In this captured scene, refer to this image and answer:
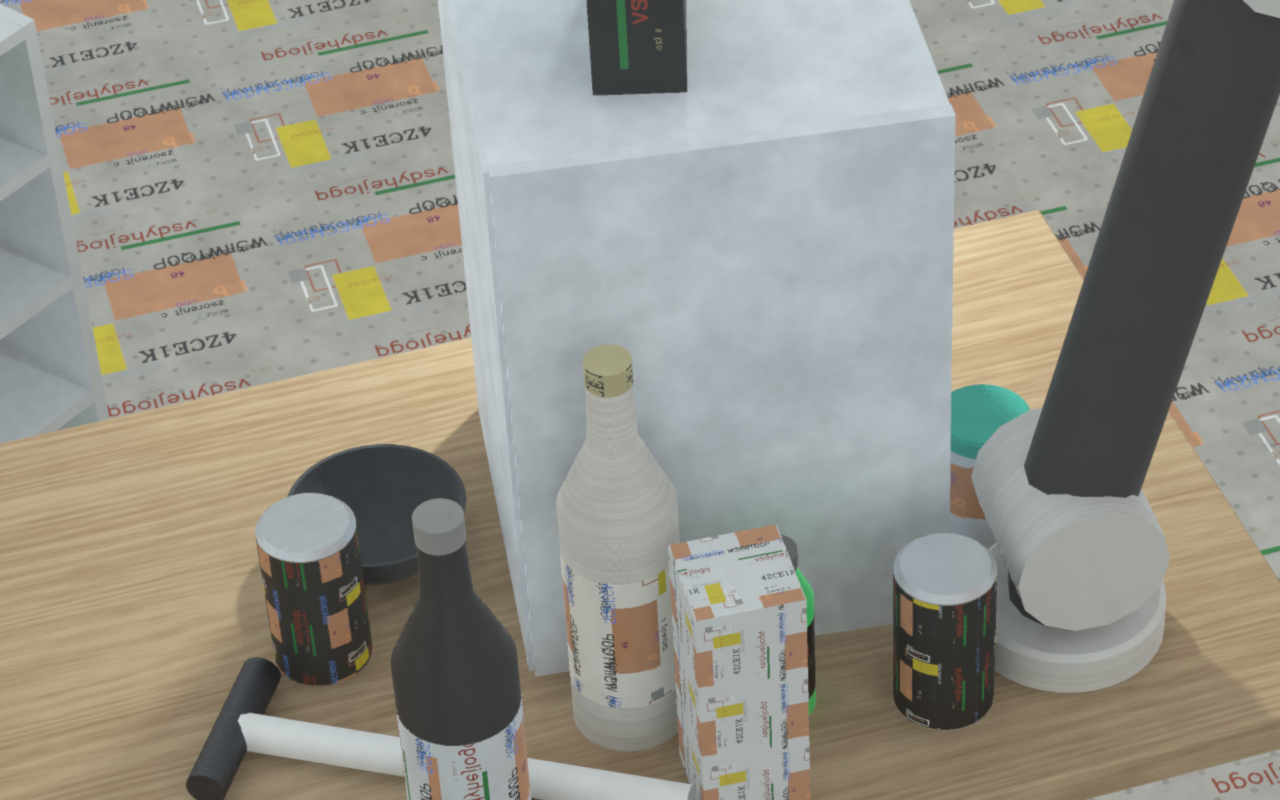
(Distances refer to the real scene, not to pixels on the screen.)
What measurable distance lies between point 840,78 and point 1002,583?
1.304ft

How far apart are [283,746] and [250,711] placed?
37 millimetres

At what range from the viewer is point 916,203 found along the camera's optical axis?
2151 millimetres

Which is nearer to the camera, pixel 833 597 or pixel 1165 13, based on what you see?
pixel 833 597

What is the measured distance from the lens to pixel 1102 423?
87.05 inches

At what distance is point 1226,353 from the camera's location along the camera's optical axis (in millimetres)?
3803

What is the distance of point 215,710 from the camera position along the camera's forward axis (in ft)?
7.699

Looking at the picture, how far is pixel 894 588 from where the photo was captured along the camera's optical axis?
88.64 inches

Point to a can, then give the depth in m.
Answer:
[314,589], 2.296 m

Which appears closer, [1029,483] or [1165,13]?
[1029,483]

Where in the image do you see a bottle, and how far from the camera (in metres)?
(456,677), 2.076 metres

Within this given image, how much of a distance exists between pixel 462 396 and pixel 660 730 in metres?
0.385

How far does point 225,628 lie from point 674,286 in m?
0.450

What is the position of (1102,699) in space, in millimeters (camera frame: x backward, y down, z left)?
(-2317, 197, -304)

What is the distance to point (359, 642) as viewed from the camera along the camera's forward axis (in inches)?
92.44

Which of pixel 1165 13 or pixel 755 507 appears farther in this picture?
pixel 1165 13

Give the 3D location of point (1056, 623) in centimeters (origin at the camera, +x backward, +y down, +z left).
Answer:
(-228.8, 14.5, -27.0)

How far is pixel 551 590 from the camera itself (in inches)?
90.93

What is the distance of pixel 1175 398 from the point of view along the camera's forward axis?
12.304 ft
